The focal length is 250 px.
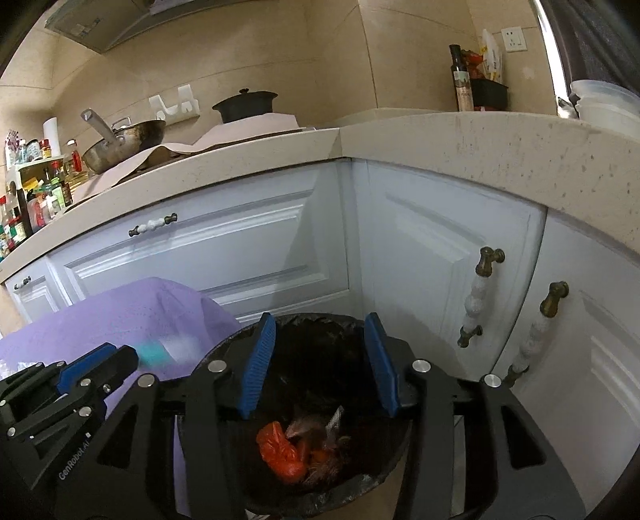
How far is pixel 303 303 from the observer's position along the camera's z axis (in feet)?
1.98

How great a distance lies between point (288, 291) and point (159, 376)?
385mm

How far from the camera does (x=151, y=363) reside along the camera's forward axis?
0.705 feet

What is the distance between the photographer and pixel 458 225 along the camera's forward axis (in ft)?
0.78

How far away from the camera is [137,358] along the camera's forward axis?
0.378 feet

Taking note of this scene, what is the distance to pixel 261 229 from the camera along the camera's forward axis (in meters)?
0.50

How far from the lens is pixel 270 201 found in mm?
476

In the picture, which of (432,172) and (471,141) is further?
(432,172)

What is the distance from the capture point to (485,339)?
22.2 centimetres

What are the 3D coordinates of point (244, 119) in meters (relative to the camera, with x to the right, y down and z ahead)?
(-0.204, -0.370, 0.562)

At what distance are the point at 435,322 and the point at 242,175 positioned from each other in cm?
40.9

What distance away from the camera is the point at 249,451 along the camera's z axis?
0.25 m

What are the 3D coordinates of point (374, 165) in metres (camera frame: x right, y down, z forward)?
(0.092, -0.160, 0.397)

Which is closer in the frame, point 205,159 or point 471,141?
point 471,141

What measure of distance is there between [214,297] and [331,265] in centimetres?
28.7

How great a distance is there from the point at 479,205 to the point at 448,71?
613 millimetres

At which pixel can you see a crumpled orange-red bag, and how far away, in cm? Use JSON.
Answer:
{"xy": [280, 448], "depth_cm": 25.2}

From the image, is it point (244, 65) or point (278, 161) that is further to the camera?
point (244, 65)
